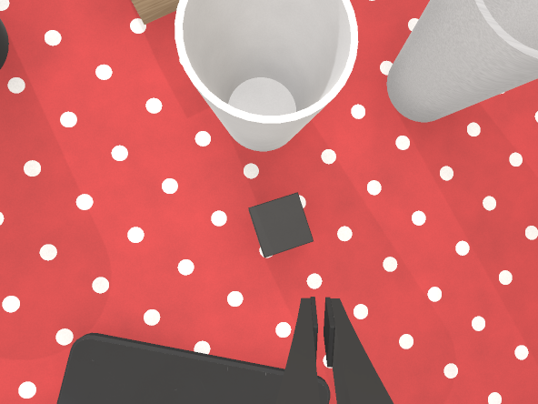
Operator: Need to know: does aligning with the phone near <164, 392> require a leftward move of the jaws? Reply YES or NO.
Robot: YES.
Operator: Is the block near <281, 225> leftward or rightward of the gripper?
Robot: Left.
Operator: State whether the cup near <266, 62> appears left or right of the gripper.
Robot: Left.
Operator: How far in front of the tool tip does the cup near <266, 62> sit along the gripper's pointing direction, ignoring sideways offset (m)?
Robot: About 0.136 m.
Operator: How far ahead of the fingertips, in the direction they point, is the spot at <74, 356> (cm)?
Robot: About 7.1 cm.
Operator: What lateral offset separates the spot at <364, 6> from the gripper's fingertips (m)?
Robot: Right by 0.040 m.
